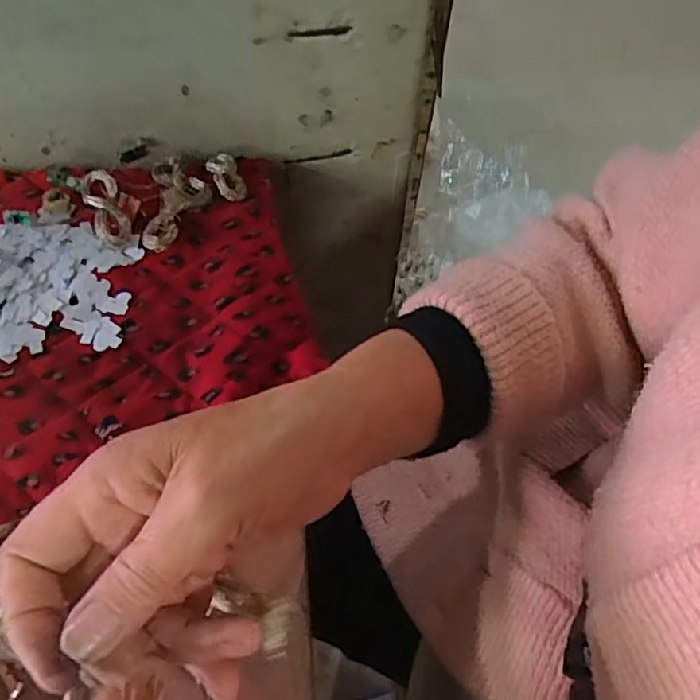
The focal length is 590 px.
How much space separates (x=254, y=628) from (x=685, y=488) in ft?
0.535

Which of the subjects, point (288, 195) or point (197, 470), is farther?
point (288, 195)

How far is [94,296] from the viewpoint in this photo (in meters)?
0.381

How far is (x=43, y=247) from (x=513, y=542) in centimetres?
36.6

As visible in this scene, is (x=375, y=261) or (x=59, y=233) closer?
(x=59, y=233)

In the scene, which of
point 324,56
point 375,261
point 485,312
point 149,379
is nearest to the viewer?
point 485,312

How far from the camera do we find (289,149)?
0.459 metres

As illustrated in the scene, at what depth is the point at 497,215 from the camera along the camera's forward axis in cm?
116.0

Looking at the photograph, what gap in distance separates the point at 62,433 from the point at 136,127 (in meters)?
0.230

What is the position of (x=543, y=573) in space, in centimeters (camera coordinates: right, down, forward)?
(11.2, 12.9, 33.8)

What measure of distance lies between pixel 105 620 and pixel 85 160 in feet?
1.166

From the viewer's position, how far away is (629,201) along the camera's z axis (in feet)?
0.987

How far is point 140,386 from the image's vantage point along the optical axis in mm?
350

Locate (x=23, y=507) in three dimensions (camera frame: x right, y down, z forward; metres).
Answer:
(-0.173, 0.083, 0.311)

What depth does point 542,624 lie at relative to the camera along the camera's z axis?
32.0 cm

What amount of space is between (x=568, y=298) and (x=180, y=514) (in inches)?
8.54

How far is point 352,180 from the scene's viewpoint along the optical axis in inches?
19.39

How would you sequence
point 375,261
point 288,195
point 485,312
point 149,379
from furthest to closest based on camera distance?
point 375,261 → point 288,195 → point 149,379 → point 485,312

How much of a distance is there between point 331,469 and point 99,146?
0.332 metres

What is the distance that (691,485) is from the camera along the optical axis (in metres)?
0.211

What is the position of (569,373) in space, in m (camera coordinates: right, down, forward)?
(0.117, 0.013, 0.313)

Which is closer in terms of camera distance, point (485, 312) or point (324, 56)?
point (485, 312)

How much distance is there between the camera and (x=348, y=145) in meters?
0.460
